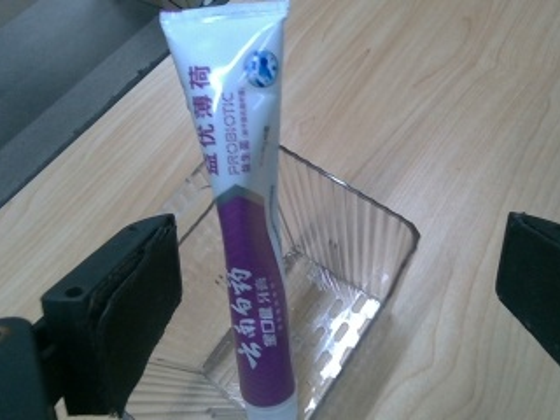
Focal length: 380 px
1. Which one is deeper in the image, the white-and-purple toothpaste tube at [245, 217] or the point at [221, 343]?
That's the point at [221, 343].
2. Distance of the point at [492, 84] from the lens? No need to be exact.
Its depth is about 29 cm.
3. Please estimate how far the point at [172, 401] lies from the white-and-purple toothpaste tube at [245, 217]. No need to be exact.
roughly 15 cm
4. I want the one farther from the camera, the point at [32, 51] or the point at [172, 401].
The point at [32, 51], I'd say.
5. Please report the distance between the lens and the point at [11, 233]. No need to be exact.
Roughly 32 cm.
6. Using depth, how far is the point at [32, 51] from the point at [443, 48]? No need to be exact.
Best guess: 179 cm.
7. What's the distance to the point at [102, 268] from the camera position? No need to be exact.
Roughly 7 cm.
